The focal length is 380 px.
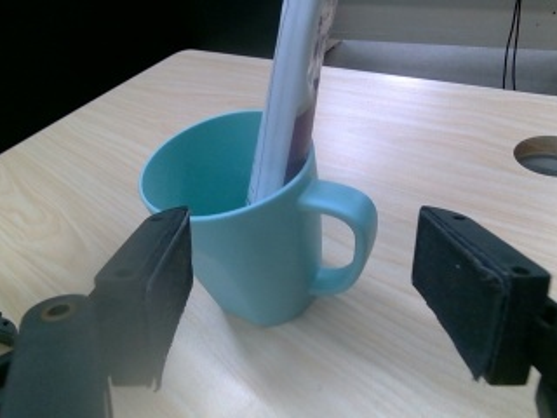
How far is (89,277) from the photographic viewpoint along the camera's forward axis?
28.5 cm

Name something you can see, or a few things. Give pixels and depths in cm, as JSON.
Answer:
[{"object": "mug", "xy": [251, 262], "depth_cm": 17.5}]

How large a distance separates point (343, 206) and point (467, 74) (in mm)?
1582

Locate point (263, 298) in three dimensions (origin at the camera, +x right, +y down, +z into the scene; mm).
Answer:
(-8, 47, 200)

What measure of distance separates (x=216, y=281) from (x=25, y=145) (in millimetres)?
436

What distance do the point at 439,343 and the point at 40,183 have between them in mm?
414

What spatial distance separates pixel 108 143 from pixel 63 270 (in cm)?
19.6

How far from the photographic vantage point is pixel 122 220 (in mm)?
328

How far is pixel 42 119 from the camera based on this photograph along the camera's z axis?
45.72 inches

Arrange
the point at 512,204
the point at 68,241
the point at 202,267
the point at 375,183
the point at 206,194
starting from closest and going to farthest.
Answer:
1. the point at 202,267
2. the point at 206,194
3. the point at 512,204
4. the point at 375,183
5. the point at 68,241

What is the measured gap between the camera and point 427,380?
0.613 ft

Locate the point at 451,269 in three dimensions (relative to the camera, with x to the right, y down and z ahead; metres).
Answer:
(0.039, 0.013, 0.085)

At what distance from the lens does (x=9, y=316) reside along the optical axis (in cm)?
27.4

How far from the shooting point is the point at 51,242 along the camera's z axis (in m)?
0.33

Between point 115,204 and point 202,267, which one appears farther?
point 115,204

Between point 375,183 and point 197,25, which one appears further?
point 197,25

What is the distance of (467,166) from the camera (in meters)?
0.29

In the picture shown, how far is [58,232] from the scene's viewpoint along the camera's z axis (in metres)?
0.34
